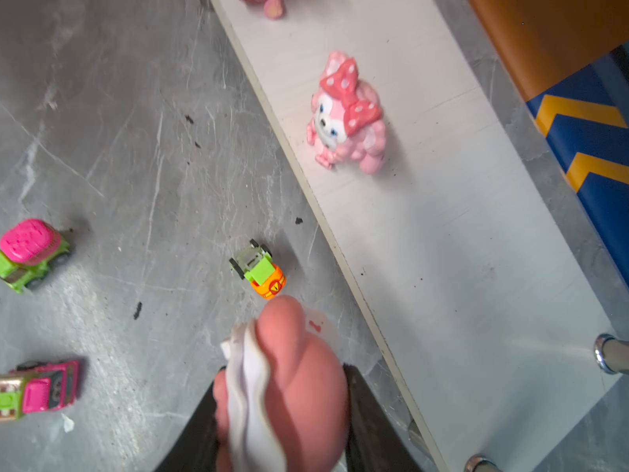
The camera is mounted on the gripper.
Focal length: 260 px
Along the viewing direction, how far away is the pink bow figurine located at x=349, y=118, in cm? Estimated at 14.9 cm.
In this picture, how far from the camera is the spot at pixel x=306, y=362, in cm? Looks like 7.6 cm.
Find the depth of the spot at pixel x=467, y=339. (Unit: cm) Roughly 22.1 cm from the viewpoint.
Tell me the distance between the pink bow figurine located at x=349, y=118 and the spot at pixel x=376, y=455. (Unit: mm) Best guess: 138 mm.
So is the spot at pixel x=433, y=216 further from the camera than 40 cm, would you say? No
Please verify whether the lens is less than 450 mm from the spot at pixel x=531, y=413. Yes
